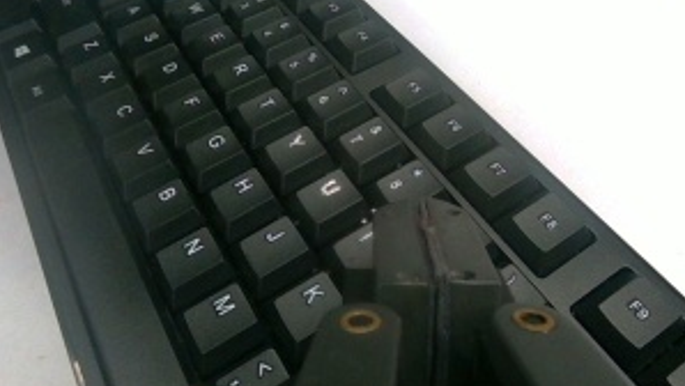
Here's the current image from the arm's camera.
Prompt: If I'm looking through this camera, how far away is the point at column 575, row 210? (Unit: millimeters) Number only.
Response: 124

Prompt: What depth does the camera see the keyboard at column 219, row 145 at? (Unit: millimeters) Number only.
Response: 146

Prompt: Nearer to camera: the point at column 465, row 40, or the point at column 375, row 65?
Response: point at column 375, row 65

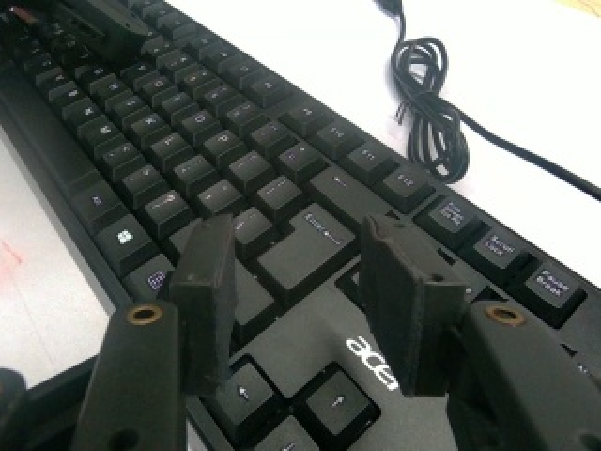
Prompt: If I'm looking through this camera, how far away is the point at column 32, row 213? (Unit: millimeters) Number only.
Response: 175

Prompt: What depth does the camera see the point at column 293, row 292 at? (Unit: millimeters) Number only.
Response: 137

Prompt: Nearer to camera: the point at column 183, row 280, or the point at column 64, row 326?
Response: point at column 183, row 280

